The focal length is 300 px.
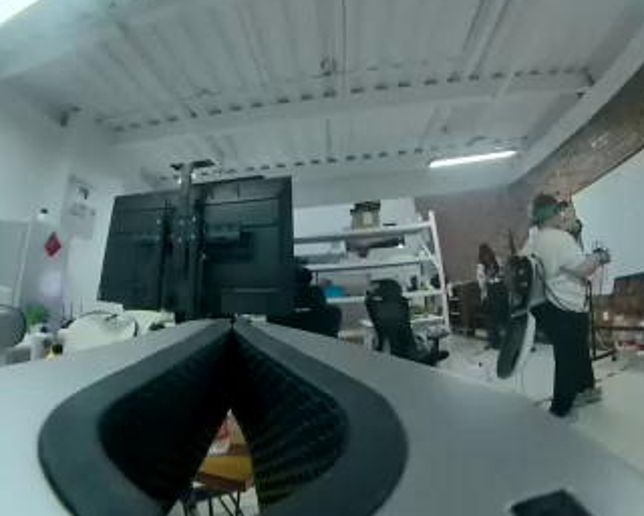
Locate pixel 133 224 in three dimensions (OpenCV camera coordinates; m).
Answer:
(-1.154, -0.157, 1.650)

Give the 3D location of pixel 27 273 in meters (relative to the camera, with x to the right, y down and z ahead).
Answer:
(-1.970, 0.250, 1.522)

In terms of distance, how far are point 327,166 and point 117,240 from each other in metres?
3.361

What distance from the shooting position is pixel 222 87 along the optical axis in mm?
2435

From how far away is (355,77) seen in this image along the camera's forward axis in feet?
8.500

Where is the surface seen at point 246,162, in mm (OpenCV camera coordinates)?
(-1077, -1375, 4182)

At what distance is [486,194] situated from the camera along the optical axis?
206.88 inches

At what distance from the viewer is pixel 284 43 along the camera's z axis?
2.014 m

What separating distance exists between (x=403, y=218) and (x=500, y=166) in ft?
6.047

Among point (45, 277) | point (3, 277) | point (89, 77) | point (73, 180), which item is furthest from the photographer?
point (73, 180)

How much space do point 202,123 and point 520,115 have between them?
411.7cm

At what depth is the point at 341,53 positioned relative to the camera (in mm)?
2221

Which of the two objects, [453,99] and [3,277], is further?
[453,99]

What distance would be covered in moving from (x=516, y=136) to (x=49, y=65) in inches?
237.51

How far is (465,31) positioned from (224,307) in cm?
280.7

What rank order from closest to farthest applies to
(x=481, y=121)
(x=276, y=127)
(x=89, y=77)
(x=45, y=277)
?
(x=45, y=277)
(x=89, y=77)
(x=276, y=127)
(x=481, y=121)

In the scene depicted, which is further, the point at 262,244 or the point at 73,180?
the point at 73,180

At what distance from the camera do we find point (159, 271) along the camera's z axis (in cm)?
144.9

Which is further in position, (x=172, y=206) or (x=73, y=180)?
(x=73, y=180)

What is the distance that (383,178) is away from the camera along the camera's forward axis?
15.581 ft

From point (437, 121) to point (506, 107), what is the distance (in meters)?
0.912

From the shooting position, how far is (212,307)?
149.5 centimetres

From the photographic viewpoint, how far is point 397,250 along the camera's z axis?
15.635ft
